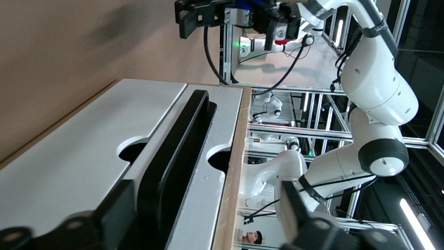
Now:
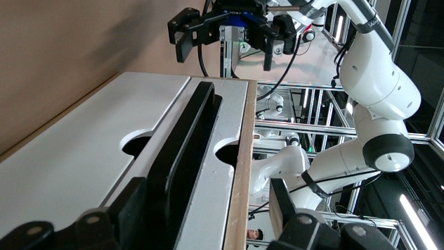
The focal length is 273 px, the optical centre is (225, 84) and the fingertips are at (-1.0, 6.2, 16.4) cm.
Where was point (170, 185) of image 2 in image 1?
[161, 190]
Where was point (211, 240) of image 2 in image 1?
[200, 243]
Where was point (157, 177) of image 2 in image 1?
[149, 183]
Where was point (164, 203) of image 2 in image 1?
[156, 207]
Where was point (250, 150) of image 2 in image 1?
[241, 156]
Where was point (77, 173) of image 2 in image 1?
[74, 179]
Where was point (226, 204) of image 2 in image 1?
[216, 209]
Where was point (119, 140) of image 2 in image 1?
[116, 146]
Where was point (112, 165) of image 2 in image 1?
[108, 171]
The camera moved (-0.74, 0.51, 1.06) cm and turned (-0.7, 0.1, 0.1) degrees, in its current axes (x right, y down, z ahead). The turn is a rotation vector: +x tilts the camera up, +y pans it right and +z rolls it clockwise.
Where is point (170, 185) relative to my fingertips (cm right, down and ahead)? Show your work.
In image 1: (161, 190)
Lens distortion: small
Corrected for the turn = (161, 190) rotated by (0.7, -0.1, -0.1) degrees = (161, 186)
Parallax in x = 161 - 170 = -9 px, too small to triangulate
Depth ≈ 15.6 cm
Right of the camera = (x - centre x) × depth / focal length = (170 - 225) × 15.6 / 273 = -3.1 cm
Down from the camera = (y - centre y) × depth / focal length = (185 - 84) × 15.6 / 273 = 5.8 cm
From the fingertips = (right, down, depth) - fingertips = (-3.1, 5.8, 15.6) - (-1.0, 6.2, 16.4) = (-2.1, -0.4, -0.8) cm
Is that point where the fingertips would close? maybe
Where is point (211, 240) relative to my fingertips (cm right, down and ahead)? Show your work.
In image 1: (200, 243)
Lens distortion: small
Corrected for the turn = (200, 243) rotated by (0.7, -0.1, -0.1) degrees = (200, 239)
Parallax in x = 200 - 211 = -11 px
Pixels from centre = 200 - 225 = -25 px
Depth = (focal length × move right - pixels from centre × move ahead) / parallax = (273 × (-0.74) - (-25) × 1.06) / (-11) = (-202.02 - (-26.5)) / (-11) = -175.52 / (-11) = 16.0 cm
Right of the camera = (x - centre x) × depth / focal length = (211 - 225) × 16.0 / 273 = -0.8 cm
Down from the camera = (y - centre y) × depth / focal length = (240 - 84) × 16.0 / 273 = 9.1 cm
From the fingertips = (right, down, depth) - fingertips = (-0.8, 9.1, 16.0) - (-1.0, 6.2, 16.4) = (0.2, 2.9, -0.4) cm
Is that point where the fingertips would close? no
